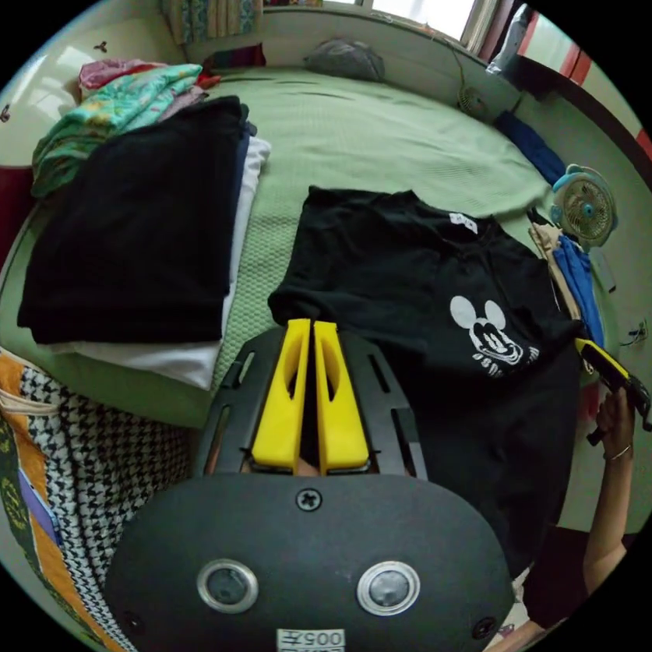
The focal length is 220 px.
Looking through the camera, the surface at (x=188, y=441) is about 56.6 cm away.
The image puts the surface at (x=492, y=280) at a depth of 32.1 cm.
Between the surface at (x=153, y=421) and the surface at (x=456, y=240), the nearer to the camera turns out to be the surface at (x=456, y=240).
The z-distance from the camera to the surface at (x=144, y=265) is 17.3 cm.
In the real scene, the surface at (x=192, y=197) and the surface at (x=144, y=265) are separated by 9.4 cm, point to point.
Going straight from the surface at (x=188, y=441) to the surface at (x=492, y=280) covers 91.0 cm.
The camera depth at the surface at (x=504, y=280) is 32.4 cm.
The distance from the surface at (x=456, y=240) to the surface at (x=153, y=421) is 73.5 cm.
